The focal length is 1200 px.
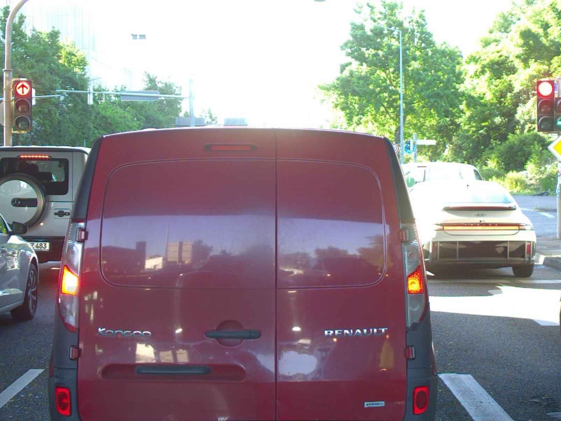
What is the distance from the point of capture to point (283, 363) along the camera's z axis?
200 inches

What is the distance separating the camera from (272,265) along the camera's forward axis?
5.05m

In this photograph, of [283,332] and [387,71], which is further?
[387,71]

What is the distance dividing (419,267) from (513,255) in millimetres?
12381

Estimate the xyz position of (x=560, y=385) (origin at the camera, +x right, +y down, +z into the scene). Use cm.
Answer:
(213, 133, 914)

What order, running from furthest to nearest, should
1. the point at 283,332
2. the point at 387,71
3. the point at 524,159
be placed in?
the point at 524,159 > the point at 387,71 > the point at 283,332

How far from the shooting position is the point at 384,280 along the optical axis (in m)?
5.14

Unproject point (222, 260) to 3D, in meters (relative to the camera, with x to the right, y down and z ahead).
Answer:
(-0.25, 0.21, 5.08)

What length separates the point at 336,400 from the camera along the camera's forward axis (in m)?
5.06

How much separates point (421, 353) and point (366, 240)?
0.54m

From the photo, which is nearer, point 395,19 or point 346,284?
point 346,284

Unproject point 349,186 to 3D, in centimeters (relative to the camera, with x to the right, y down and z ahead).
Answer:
(29, -10, 515)

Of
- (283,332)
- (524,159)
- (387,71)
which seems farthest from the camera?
(524,159)

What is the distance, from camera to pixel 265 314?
5.06 m

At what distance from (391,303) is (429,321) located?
19 cm

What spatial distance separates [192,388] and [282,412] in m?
0.39

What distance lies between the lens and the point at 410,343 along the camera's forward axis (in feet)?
16.8

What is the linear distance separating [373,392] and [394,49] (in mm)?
67558

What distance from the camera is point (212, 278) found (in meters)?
5.08

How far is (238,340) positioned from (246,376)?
0.15 m

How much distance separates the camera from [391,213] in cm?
512

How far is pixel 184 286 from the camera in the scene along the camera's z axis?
16.6 feet
